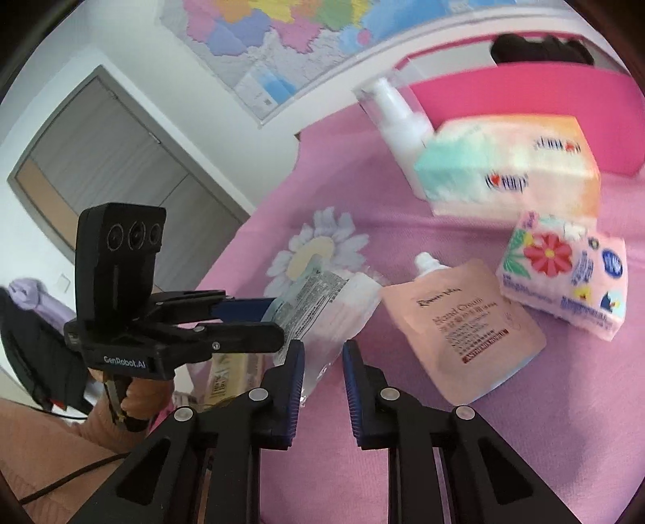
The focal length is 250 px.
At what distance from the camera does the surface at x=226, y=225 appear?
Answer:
54.8 inches
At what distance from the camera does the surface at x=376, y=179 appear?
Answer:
10.6 inches
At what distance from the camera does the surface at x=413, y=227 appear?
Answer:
7.3 inches
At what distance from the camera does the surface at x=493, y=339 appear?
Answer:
3.5 inches
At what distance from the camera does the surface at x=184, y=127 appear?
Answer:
39.5 inches
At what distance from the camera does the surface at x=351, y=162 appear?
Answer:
14.0 inches
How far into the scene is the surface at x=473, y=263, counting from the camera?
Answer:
5.0 inches
